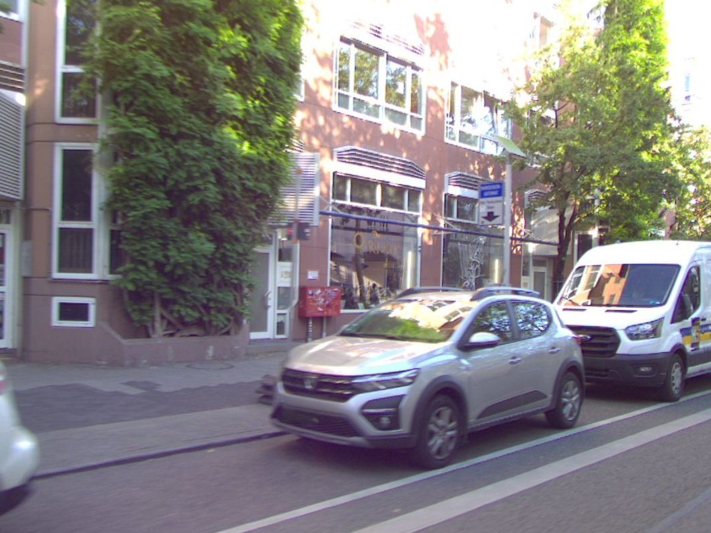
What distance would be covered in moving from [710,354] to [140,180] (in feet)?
31.4

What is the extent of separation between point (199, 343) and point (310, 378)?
275 inches

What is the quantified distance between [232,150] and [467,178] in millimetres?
11449

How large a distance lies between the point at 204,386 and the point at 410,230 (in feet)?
41.4

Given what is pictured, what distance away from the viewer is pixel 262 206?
13.3 meters

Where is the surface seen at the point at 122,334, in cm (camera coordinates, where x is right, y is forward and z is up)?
(-419, 1166, -117)

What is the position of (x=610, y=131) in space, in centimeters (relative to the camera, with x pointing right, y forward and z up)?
(681, 1874, 348)

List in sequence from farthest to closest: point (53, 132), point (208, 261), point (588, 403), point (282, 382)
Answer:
point (208, 261), point (53, 132), point (588, 403), point (282, 382)

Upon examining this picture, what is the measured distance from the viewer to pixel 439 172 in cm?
2114

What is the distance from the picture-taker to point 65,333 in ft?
37.1

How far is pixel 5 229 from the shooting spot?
11.6 meters

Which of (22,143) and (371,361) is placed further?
(22,143)

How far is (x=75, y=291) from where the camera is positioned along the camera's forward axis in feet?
37.2

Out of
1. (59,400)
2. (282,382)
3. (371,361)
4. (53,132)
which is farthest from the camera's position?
(53,132)

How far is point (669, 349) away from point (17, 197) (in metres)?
10.8

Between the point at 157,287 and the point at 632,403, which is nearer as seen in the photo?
the point at 632,403

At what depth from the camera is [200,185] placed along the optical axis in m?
11.6

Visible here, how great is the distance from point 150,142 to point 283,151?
3014mm

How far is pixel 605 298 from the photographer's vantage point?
10666 millimetres

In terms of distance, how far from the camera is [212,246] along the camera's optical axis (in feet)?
38.6

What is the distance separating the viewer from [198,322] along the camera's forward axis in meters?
12.8

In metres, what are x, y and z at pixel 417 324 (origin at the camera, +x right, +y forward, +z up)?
(0.60, 6.68, -0.55)

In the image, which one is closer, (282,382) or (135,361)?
(282,382)
